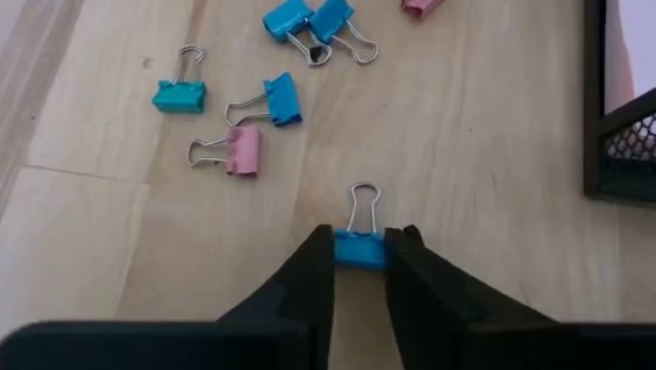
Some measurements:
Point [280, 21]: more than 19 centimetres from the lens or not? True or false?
False
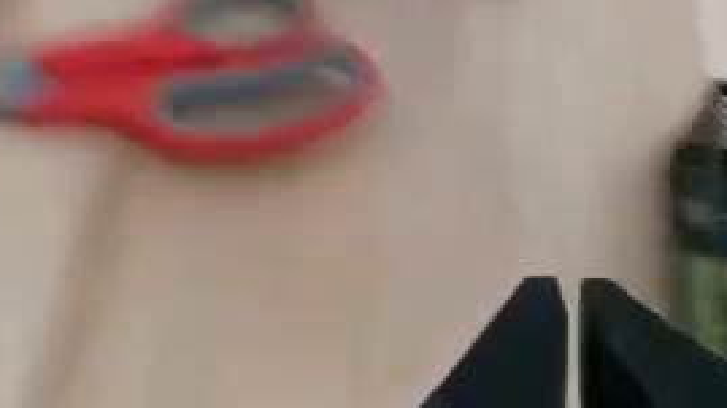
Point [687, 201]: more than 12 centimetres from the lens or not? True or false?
True
